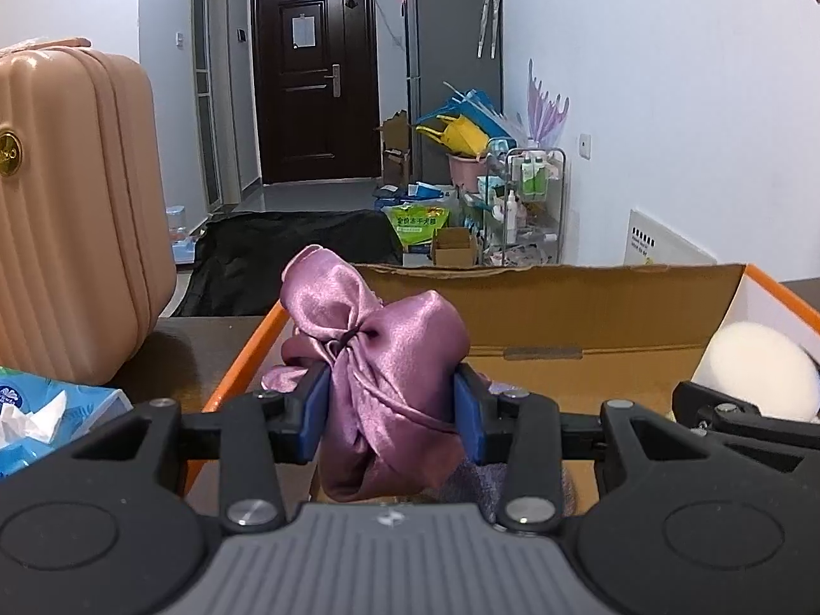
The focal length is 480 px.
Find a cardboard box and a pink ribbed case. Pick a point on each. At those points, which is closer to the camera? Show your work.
Cardboard box: pixel (453, 246), depth ≈ 213.3 cm
Pink ribbed case: pixel (43, 269), depth ≈ 23.4 cm
Comparison: 23.4 < 213.3
Answer: pink ribbed case
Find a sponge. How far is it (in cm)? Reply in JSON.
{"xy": [750, 361], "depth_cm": 14.7}
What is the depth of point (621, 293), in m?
0.306
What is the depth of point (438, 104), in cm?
270.9
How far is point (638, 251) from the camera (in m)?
1.233
